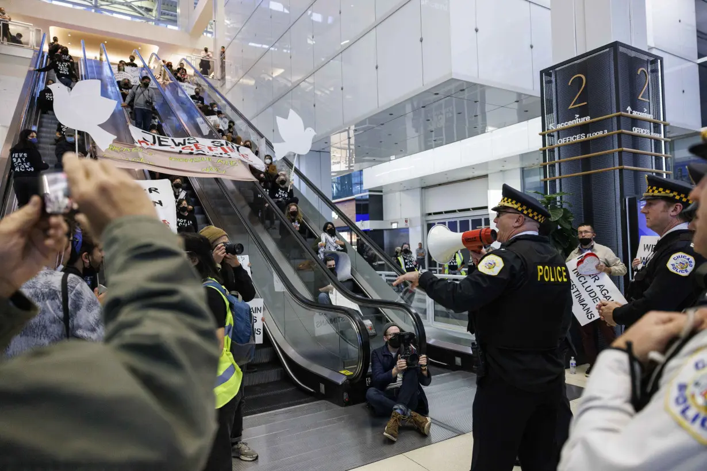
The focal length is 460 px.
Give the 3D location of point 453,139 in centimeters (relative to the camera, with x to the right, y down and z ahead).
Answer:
(264, -254, 1215)

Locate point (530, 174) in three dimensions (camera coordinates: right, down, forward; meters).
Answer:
(6.17, -2.12, 16.05)

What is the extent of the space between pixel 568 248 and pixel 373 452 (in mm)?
3556

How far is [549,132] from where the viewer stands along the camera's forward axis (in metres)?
6.38

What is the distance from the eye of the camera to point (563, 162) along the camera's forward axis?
20.2 feet

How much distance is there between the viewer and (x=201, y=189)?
32.9ft

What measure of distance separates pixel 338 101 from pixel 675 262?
8935mm

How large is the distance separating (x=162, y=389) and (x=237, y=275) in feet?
11.6

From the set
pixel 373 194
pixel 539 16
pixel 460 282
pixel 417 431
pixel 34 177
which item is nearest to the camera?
pixel 34 177

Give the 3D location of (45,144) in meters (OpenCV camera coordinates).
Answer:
(-6.77, -2.00, 10.09)

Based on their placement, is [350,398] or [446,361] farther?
[446,361]

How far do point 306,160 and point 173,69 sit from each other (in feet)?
28.8

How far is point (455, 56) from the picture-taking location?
7516mm

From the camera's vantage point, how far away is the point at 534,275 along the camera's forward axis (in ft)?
8.41

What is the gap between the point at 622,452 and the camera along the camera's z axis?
2.58 ft

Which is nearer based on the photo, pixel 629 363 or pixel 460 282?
pixel 629 363

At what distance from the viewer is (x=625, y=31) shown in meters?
5.90

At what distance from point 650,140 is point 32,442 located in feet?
22.6

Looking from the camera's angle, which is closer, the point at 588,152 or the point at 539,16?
the point at 588,152

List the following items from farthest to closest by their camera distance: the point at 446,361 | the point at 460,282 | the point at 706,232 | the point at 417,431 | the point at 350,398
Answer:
1. the point at 446,361
2. the point at 350,398
3. the point at 417,431
4. the point at 460,282
5. the point at 706,232

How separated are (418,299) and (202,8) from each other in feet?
61.6

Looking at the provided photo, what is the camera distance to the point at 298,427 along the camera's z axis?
454 cm

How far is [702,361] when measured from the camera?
2.43 feet
